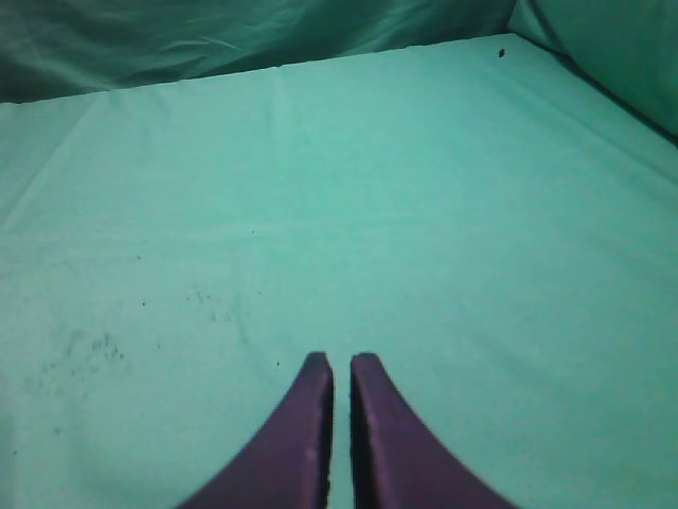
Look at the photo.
Tell me the distance from the viewpoint to point (181, 269). [cm] 37.9
Q: distance between point (536, 346) and point (181, 269)? [cm] 24.4
Quick one: depth of point (536, 346)? [cm] 28.8
Say whether point (367, 382) is located less than 5cm from the camera that shot this. No
How far back from the lens is point (489, 177)? [cm] 42.5
